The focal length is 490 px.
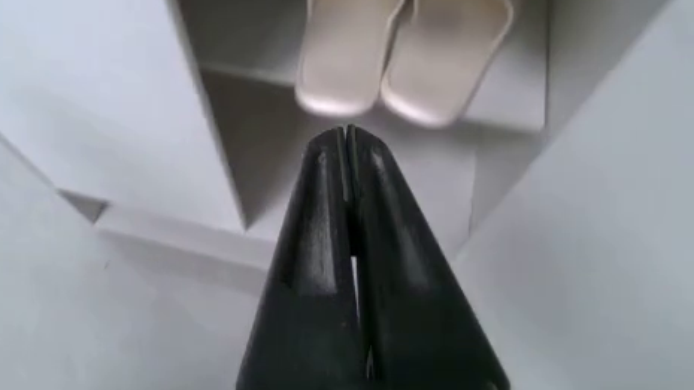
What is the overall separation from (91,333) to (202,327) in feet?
0.596

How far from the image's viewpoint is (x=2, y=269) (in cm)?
83.0

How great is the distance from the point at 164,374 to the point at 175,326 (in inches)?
2.88

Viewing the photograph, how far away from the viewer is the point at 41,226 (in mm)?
871

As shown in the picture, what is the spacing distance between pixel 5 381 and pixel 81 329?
5.10 inches

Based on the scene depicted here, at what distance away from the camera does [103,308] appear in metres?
0.795

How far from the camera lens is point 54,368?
0.746m

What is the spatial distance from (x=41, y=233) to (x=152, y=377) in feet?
1.176

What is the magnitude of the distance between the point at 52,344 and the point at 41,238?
206 mm

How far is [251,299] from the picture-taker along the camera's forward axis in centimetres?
78.0

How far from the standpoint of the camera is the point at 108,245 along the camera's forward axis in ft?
2.798

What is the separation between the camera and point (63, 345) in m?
0.764

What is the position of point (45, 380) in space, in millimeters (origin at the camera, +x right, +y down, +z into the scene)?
(-468, 288, 737)

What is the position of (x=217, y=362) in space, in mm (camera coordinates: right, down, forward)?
(-202, 259, 757)

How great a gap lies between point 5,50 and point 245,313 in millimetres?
556

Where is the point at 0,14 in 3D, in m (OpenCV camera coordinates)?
(-0.206, -0.108, 0.270)

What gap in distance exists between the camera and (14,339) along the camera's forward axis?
0.767 m

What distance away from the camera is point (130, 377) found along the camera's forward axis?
74.3cm
